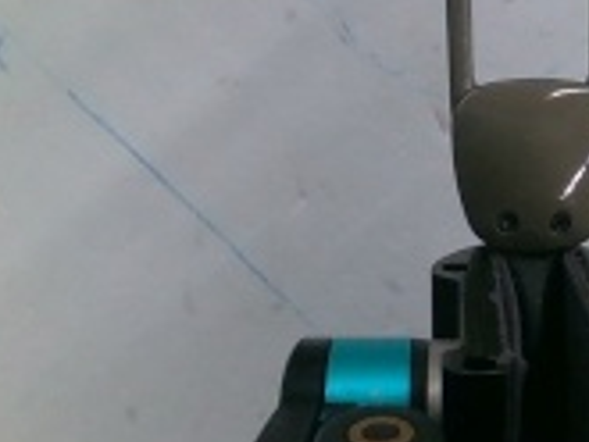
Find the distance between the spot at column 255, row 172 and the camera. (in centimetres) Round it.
I'd say 18 centimetres.
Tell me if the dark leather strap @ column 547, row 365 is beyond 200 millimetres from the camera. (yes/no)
No
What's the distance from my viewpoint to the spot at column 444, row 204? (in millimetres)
Roughly 174 millimetres.
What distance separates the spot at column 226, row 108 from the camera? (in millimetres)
The depth is 185 millimetres.
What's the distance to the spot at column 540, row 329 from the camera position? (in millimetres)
Looks like 107 millimetres.
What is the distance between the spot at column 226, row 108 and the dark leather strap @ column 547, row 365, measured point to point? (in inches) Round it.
Somewhere around 4 inches.
